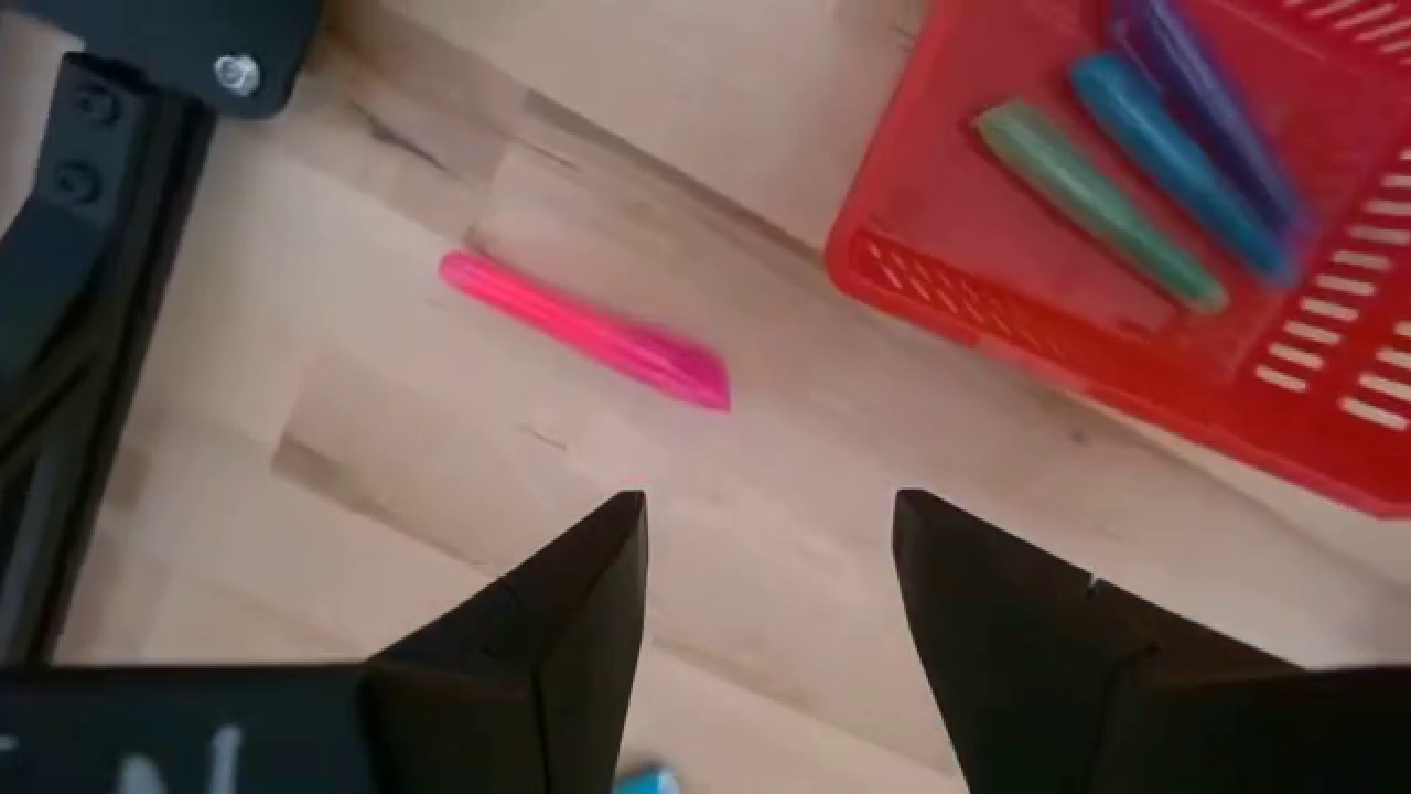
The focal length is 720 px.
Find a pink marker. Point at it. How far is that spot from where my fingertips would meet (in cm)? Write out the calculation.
Where the fingertips would meet: at (777, 529), depth ≈ 11.0 cm
Pink marker: at (629, 345), depth ≈ 20.5 cm
Ahead = object depth − fingertip depth = 20.5 − 11.0 = 9.5 cm
Right of the fingertips ≈ -3.4 cm
Down from the fingertips ≈ -3.6 cm
Distance = √(ahead² + right² + down²) = √(9.5² + (-3.4)² + (-3.6)²) = 10.7 cm
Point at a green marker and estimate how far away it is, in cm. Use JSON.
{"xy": [1026, 140], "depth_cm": 18.6}
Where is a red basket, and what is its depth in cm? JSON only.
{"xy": [1275, 378], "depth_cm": 19.8}
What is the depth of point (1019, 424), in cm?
22.0
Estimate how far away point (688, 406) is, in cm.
21.7
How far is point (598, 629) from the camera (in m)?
0.075
